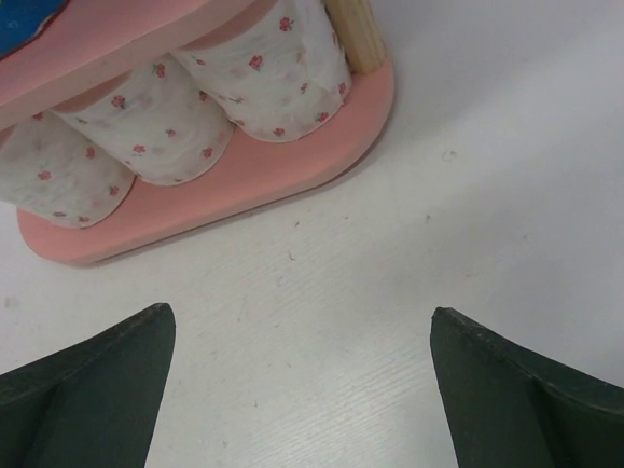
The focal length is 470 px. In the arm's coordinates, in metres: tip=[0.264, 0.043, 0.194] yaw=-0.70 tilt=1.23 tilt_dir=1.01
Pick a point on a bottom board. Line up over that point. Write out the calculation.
Bottom board: pixel (264, 171)
Spot straight below the gripper: (406, 370)
Offset right in the picture ≈ -0.099 m
Offset up in the picture ≈ 0.158 m
Picture right, in the arm's axes = (cos(yaw), sin(yaw)) = (cos(-0.70), sin(-0.70)) = (0.765, -0.644)
Picture up, in the arm's axes = (-sin(yaw), cos(yaw)) = (0.644, 0.765)
Move = offset right × picture right + offset up × picture up = -0.099 × (0.765, -0.644) + 0.158 × (0.644, 0.765) = (0.026, 0.185) m
Goal = tip + move = (0.264, 0.043) + (0.026, 0.185) = (0.290, 0.228) m
Length of the move = √(0.026² + 0.185²) = 0.187 m
Already lined up (within 0.02 m)? 0.187 ≥ 0.02, so no
